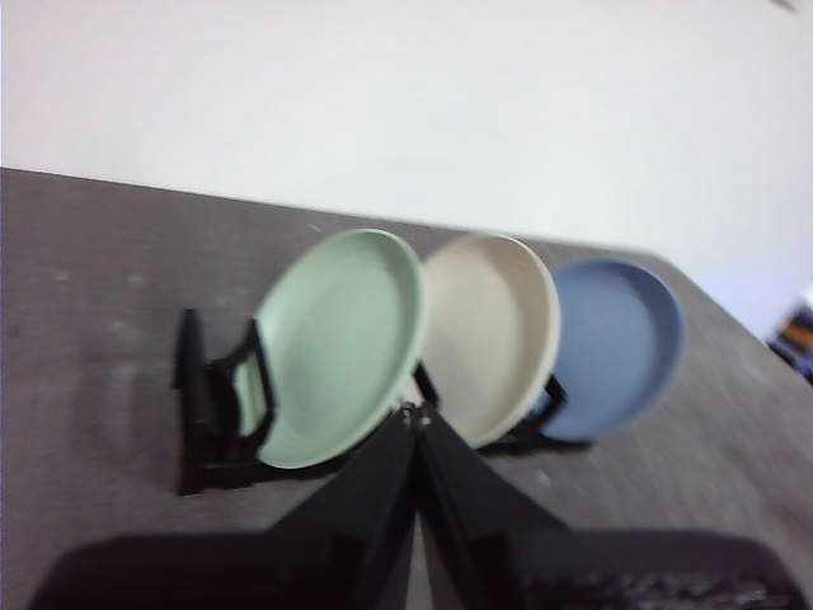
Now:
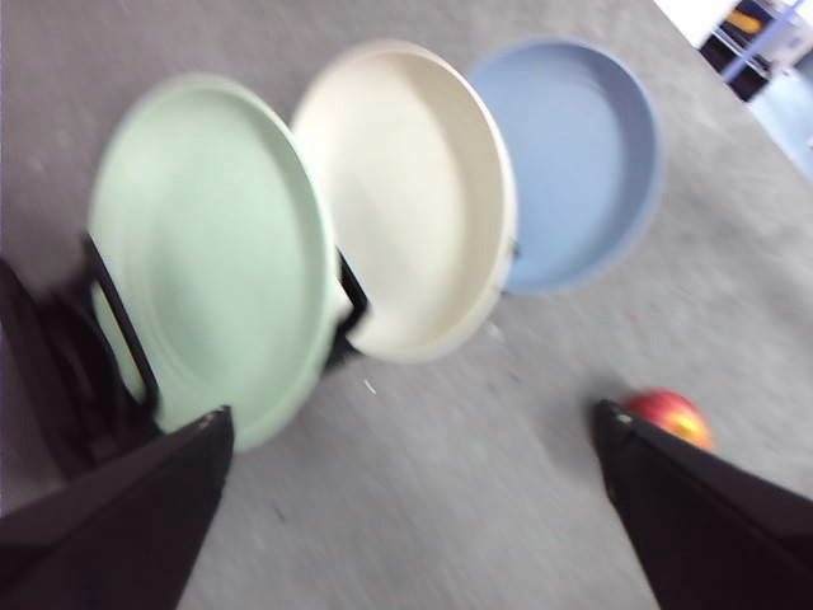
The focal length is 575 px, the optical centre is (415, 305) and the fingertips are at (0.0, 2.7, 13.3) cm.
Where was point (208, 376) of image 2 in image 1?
[302, 428]
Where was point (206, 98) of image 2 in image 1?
[358, 242]
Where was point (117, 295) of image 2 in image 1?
[266, 353]
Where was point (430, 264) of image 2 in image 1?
[489, 384]
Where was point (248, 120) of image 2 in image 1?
[384, 253]
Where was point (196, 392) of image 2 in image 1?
[289, 440]
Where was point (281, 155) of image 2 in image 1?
[401, 276]
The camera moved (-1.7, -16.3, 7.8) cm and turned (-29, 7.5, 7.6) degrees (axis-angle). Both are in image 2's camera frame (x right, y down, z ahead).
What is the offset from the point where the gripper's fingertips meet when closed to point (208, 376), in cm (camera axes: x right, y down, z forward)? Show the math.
Same point in image 1: (302, 428)
Lens distortion: small
With the camera's turn undone = (302, 428) rotated by (29, -7.5, -7.6) degrees = (216, 150)
Disparity in y = 150 − 376 = -226 px
Pixels from centre = 150 − 305 = -155 px
Depth = (focal length × move down − pixels from centre × move ahead) ÷ disparity = (575 × (-16.3) − (-155) × 7.8) ÷ (-226) = (-9372.5 − (-1209)) ÷ (-226) = -8163.5 ÷ (-226) = 36.1 cm
Right of the camera = (x − centre x) × depth ÷ focal length = (208 − 415) × 36.1 ÷ 575 = -13.0 cm
Down from the camera = (y − centre y) × depth ÷ focal length = (376 − 305) × 36.1 ÷ 575 = 4.5 cm
Offset = (right, down, depth) − fingertips = (-13.0, 4.5, 36.1) − (0.0, 2.7, 13.3) = (-13.0, 1.8, 22.8) cm
If I closed now, would that point be between the fingertips? no
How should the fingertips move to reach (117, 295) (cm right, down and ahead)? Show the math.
Same point in image 1: (266, 353)
Lens distortion: small
With the camera's turn undone = (266, 353) rotated by (29, -7.5, -7.6) degrees = (152, 71)
Disparity in y = 71 − 295 = -224 px
Pixels from centre = 71 − 305 = -234 px
Depth = (focal length × move down − pixels from centre × move ahead) ÷ disparity = (575 × (-16.3) − (-234) × 7.8) ÷ (-224) = (-9372.5 − (-1825.2)) ÷ (-224) = -7547.3 ÷ (-224) = 33.7 cm
Right of the camera ≈ -17.3 cm
Down from the camera ≈ -0.6 cm
Offset = (right, down, depth) − fingertips = (-17.3, -0.6, 33.7) − (0.0, 2.7, 13.3) = (-17.3, -3.3, 20.4) cm
If I closed now, would that point be between the fingertips? no
